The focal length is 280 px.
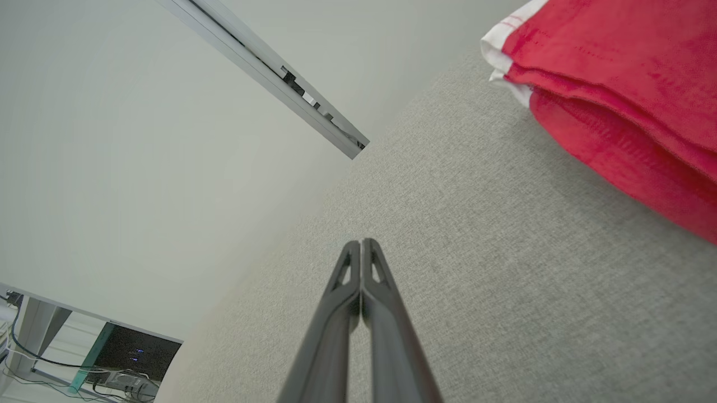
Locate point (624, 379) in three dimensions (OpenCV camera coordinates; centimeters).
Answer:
(9.7, 5.7, 9.5)

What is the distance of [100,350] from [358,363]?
5.764 feet

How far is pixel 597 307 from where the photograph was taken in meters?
0.112

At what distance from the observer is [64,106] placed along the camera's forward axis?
545mm

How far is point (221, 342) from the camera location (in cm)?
38.8

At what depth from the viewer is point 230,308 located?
441 millimetres

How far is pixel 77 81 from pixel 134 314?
0.753m

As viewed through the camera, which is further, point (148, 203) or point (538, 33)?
point (148, 203)

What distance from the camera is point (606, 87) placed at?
0.094 m

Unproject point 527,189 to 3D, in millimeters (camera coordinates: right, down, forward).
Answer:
(99, -20, 160)

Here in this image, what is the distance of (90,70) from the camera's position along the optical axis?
0.518 metres

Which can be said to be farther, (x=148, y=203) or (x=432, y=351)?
(x=148, y=203)

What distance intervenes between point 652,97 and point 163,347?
197.3 centimetres

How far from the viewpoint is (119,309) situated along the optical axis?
0.908 meters

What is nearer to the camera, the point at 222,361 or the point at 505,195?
the point at 505,195

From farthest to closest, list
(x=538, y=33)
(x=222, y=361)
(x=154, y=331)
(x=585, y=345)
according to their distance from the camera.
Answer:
(x=154, y=331)
(x=222, y=361)
(x=538, y=33)
(x=585, y=345)

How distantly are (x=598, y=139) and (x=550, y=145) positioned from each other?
0.206 feet

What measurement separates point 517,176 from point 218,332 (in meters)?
0.448

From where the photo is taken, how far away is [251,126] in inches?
25.04

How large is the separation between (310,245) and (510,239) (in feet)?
0.750

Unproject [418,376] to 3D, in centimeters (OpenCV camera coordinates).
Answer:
(1.2, 3.1, 5.4)

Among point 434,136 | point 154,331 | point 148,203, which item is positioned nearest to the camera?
point 434,136

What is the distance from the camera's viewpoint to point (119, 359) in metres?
1.340
